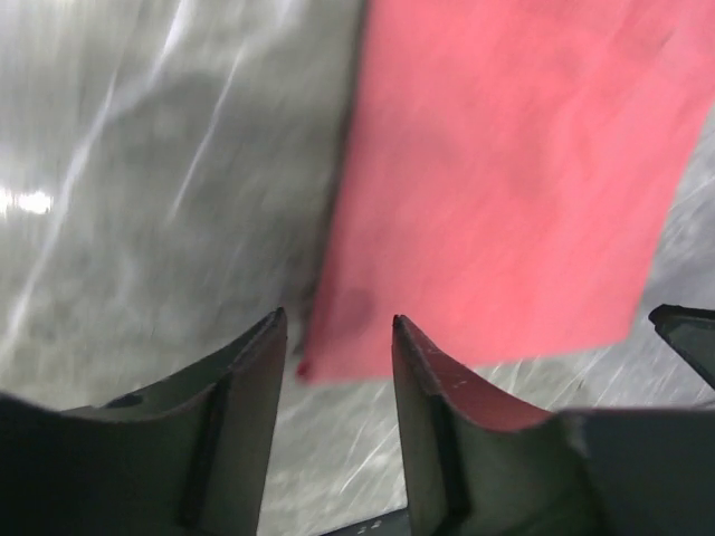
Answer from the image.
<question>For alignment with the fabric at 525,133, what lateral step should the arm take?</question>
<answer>Right 8.4 cm</answer>
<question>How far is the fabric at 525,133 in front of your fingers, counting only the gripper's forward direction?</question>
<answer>9.8 cm</answer>
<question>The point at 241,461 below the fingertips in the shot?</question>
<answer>Yes</answer>
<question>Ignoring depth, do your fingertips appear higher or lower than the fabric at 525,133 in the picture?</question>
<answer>Lower</answer>
